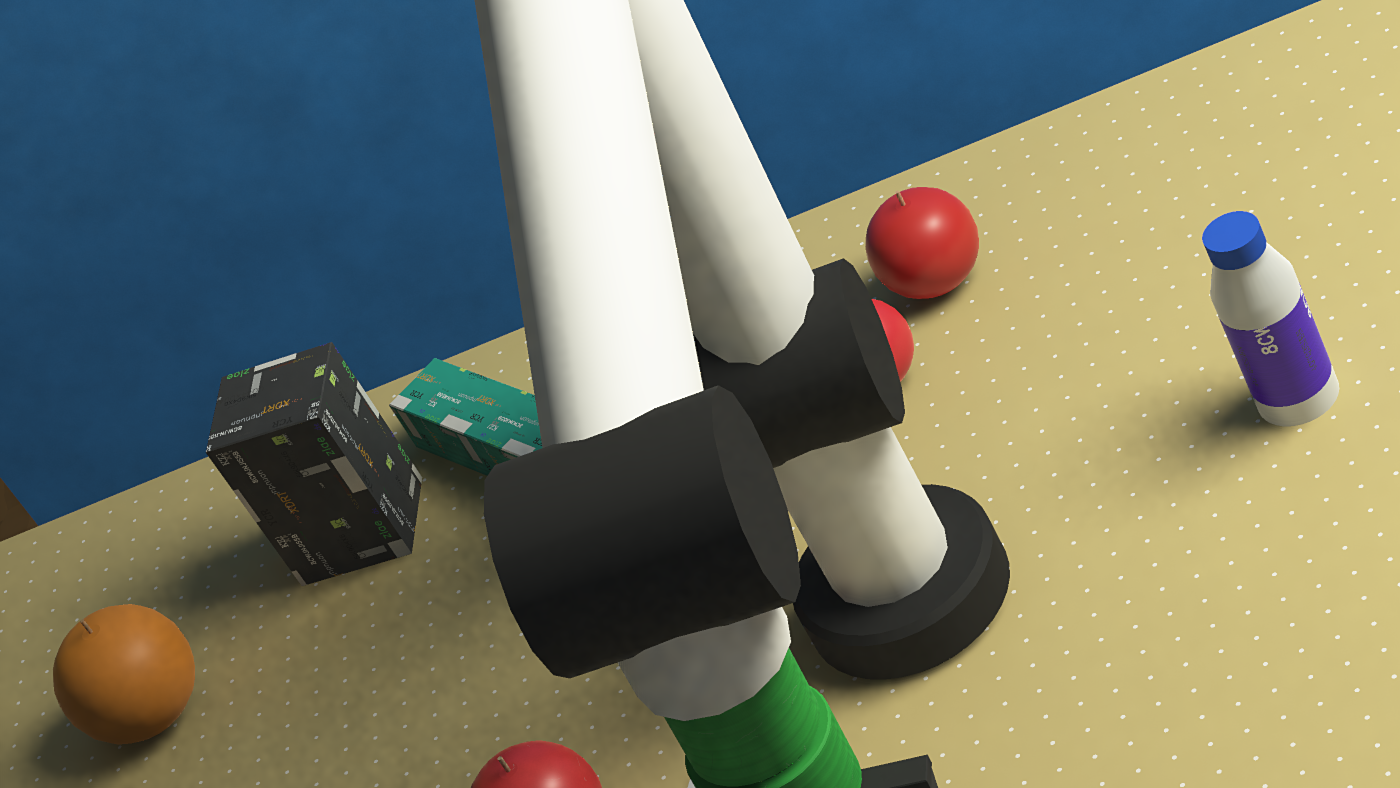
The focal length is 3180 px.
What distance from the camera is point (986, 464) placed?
175.0 cm

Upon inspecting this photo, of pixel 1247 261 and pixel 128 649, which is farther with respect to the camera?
pixel 128 649

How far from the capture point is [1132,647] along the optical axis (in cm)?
160.7

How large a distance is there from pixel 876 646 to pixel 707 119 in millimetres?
311

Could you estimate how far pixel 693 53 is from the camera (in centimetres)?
148.5

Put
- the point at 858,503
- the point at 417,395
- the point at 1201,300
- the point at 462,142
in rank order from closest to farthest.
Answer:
the point at 858,503, the point at 1201,300, the point at 417,395, the point at 462,142

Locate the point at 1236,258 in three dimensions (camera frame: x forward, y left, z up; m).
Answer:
(1.607, -0.271, 0.069)

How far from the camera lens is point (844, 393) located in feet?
5.073

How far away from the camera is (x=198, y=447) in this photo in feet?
7.690

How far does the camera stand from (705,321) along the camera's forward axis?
5.066ft

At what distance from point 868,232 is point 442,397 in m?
0.284

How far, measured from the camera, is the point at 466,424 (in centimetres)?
190.5

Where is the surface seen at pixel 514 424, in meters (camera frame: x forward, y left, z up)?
(1.885, 0.110, -0.018)

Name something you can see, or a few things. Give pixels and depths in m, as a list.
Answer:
- bottle (1268, 323): 1.626 m

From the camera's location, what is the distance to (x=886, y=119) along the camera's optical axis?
2.220 m

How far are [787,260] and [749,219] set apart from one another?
0.034 m

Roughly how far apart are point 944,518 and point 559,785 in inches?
9.78
